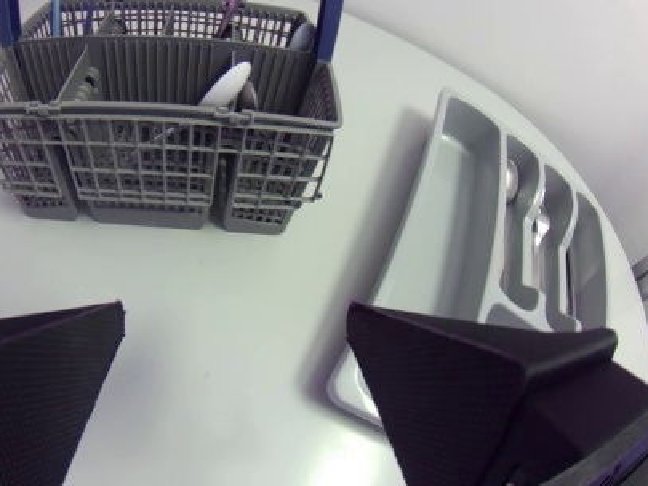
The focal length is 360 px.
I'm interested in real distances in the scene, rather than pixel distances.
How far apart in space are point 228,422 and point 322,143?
177 mm

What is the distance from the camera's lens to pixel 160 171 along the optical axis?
0.197 m

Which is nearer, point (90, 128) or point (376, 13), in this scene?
point (90, 128)

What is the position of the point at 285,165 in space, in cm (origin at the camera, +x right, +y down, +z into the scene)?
(-2.2, -4.6, 21.2)

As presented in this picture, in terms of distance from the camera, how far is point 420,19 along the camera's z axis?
54.3 centimetres

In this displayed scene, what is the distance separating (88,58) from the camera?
0.190 meters

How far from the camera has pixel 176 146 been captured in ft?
0.600

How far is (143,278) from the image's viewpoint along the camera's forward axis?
8.93 inches

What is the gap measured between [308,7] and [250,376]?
0.573m

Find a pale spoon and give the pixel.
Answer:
(223, 87)

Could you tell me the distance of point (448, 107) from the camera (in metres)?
0.391

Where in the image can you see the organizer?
(463, 237)

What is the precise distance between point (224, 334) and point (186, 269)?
55 millimetres

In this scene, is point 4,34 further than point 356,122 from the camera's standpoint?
No

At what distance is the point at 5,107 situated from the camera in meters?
0.130

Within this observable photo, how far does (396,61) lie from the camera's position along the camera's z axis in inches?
19.76

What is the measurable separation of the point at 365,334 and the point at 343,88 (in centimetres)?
38.0

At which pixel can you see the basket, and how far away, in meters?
(157, 125), 0.172 meters

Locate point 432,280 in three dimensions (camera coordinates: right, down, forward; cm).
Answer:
(9.6, 3.3, 30.9)

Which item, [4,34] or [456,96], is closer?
[4,34]
